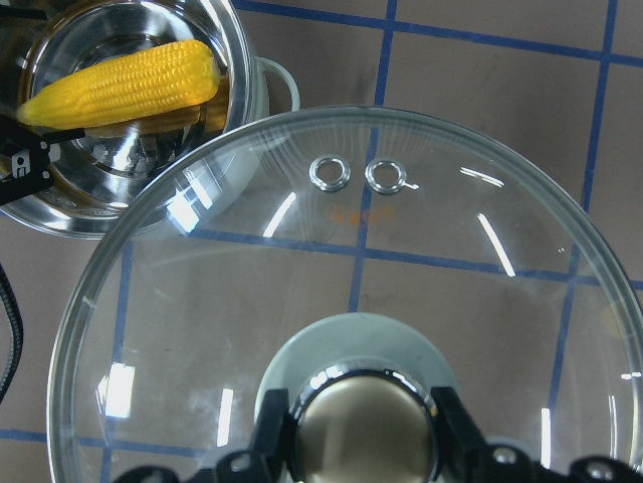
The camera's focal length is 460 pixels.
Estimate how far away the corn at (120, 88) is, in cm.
38.1
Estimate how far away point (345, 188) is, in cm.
24.9
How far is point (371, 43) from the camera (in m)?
0.48
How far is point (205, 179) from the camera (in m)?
0.22
